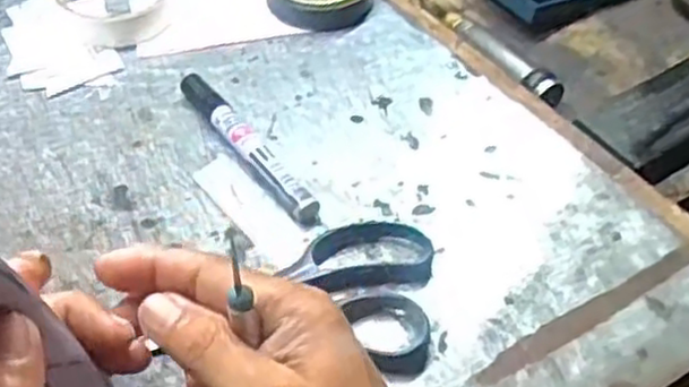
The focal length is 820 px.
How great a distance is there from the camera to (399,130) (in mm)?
502

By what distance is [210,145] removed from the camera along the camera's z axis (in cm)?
49.1

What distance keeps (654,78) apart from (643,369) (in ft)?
0.806

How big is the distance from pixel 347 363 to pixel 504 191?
0.689 feet

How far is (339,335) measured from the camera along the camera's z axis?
294mm

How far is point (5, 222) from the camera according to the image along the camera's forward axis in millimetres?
447

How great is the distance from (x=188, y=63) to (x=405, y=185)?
0.174m

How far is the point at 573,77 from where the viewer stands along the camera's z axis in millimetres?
580

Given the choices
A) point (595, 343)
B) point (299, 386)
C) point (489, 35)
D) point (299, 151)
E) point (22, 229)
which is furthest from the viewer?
point (489, 35)

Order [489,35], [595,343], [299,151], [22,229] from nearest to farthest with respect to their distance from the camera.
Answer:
[595,343] < [22,229] < [299,151] < [489,35]

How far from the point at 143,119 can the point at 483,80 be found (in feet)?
0.712

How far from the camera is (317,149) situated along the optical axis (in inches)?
19.38

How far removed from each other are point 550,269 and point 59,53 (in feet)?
1.125

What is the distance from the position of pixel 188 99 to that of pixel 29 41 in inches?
5.11

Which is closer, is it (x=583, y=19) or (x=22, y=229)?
(x=22, y=229)

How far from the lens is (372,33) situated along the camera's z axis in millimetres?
565

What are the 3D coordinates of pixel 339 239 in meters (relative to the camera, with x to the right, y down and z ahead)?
(-0.003, 0.025, 0.443)

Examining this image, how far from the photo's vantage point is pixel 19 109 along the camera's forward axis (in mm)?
507

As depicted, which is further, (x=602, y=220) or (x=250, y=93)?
(x=250, y=93)

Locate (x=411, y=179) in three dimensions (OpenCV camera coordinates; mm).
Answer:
(38, -8, 476)

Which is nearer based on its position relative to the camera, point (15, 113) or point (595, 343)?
point (595, 343)

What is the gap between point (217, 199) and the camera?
0.464 metres

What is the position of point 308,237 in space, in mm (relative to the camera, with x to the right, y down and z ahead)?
(-20, 24, 448)
